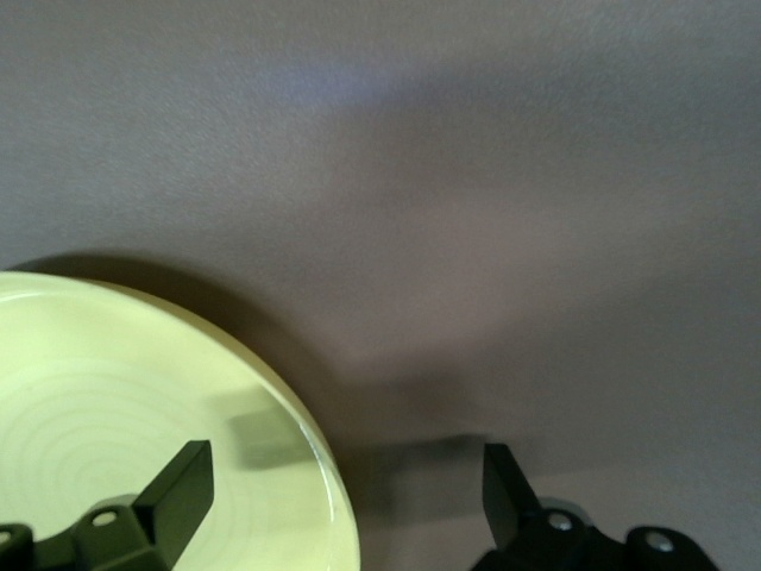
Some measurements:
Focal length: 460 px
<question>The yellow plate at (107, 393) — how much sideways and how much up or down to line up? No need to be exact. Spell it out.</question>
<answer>left by eight centimetres, up by three centimetres</answer>
